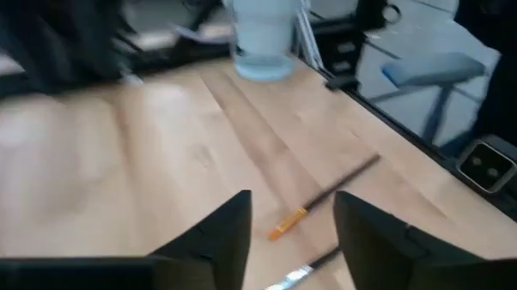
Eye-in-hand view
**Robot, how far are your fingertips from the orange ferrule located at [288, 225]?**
Distance is 16.3cm.

